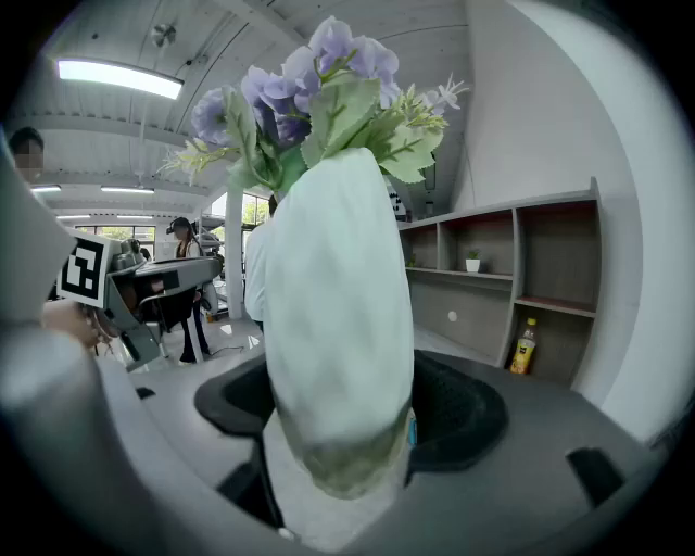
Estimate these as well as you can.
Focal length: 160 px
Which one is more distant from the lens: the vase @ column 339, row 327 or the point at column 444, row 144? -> point at column 444, row 144
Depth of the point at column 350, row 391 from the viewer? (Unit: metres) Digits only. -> 0.054
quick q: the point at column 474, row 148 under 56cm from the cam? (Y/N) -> N.
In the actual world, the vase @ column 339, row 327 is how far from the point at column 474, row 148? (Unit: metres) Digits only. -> 2.375
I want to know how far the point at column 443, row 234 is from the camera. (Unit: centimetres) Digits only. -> 59.5
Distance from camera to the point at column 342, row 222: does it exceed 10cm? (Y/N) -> N.
